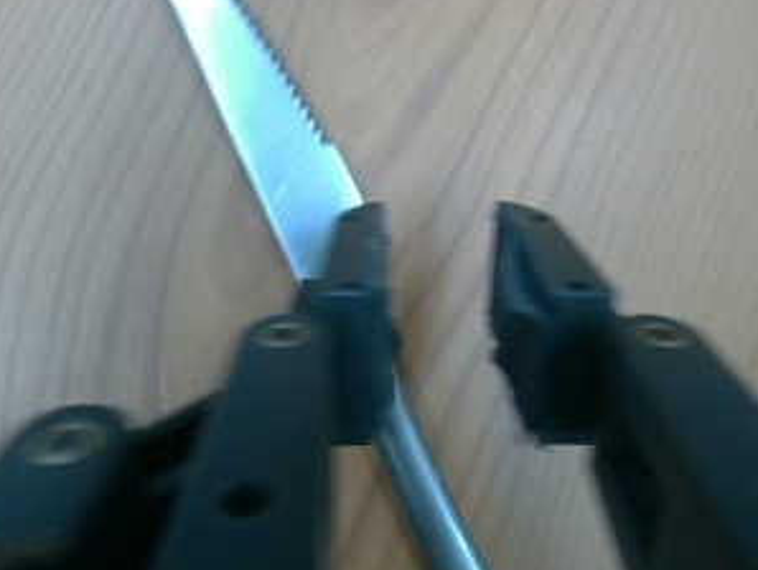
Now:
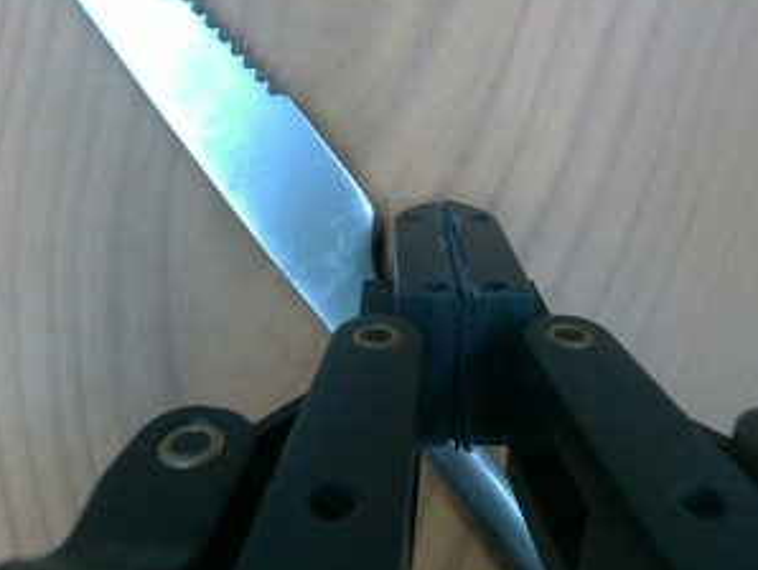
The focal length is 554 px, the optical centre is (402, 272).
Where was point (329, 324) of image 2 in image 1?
hidden
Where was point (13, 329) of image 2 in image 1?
[18, 322]
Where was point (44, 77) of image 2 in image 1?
[98, 119]
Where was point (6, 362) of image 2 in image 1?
[3, 351]
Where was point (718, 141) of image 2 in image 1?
[614, 238]
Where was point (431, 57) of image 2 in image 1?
[406, 148]
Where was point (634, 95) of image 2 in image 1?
[555, 196]
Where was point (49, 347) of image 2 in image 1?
[47, 342]
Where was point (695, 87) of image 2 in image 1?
[599, 197]
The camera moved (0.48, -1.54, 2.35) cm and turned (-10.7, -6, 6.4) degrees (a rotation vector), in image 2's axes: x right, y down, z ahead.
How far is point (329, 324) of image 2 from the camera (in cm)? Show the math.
Same point in image 1: hidden, so can't triangulate
Estimated depth ~ 10.4 cm
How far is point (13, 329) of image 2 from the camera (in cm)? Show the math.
Same point in image 1: (18, 322)
Lens distortion: small
With the camera's turn undone = (18, 322) rotated by (10.7, 6, -6.4) degrees = (102, 255)
Disparity in x = 102 - 13 = 89 px
Pixels from centre = 102 - 402 = -300 px
Depth = (focal length * move right - pixels from centre * move ahead) / disparity = (554 * 0.48 - (-300) * 2.35) / 89 = (265.92 - (-705)) / 89 = 970.92 / 89 = 10.9 cm
